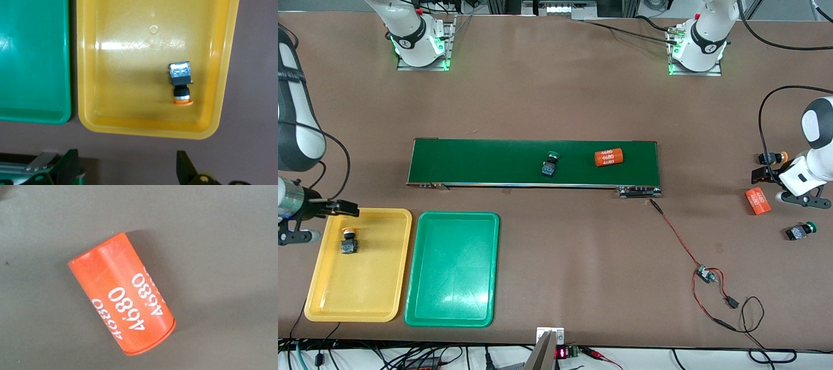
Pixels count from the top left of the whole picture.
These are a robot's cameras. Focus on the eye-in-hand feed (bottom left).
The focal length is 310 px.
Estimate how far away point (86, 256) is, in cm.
20.5
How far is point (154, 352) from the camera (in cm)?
26.6
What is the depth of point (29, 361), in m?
0.264
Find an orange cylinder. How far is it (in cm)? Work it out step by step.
Location: (124, 305)
Endpoints: (95, 246), (154, 346)
Size in the image = √((154 − 95)² + (346 − 246)²) = 116 px
Real size ≈ 8.1 cm
Distance from the camera = focal length × real size ÷ size in the image = 310 × 8.1 ÷ 116 = 21.6 cm
